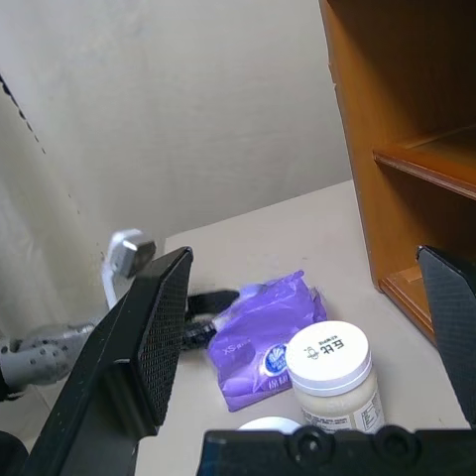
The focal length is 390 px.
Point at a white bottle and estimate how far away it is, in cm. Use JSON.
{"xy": [332, 374], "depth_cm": 21.7}
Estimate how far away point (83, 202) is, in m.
0.84
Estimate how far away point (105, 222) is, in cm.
85.8
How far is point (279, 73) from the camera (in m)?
0.79
